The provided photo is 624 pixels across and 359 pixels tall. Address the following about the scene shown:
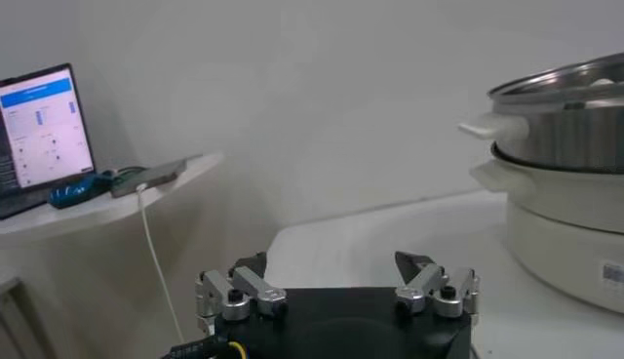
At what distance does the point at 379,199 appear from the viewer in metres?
0.711

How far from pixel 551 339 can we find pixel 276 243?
0.477m

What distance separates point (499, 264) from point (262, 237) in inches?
20.56

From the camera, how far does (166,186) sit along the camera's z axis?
414 mm

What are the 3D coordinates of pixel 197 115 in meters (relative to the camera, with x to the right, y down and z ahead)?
(-0.266, -0.151, 0.722)

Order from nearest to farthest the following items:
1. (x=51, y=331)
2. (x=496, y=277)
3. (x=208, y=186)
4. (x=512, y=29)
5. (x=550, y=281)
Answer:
(x=550, y=281)
(x=496, y=277)
(x=512, y=29)
(x=208, y=186)
(x=51, y=331)

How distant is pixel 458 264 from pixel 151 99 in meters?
0.709

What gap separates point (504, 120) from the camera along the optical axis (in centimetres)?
32.9

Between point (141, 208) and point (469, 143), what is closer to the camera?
point (141, 208)

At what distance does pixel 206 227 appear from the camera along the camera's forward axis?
802 millimetres

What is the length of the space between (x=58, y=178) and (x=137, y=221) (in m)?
0.211

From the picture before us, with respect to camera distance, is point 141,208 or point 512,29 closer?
point 141,208

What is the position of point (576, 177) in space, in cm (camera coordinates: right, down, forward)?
(23.1, -0.5, 27.9)

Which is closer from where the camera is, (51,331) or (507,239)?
(507,239)

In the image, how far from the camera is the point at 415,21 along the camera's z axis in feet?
1.978

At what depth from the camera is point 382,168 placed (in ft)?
2.269

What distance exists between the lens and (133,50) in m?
0.704

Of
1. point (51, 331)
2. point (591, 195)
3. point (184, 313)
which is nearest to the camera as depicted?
point (591, 195)

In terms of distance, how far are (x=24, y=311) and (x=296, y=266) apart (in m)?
1.019

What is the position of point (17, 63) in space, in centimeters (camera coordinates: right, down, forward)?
(-71.0, -28.2, 75.7)

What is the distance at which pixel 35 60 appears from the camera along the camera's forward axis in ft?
2.452

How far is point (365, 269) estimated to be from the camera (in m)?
0.491

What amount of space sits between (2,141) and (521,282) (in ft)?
3.276
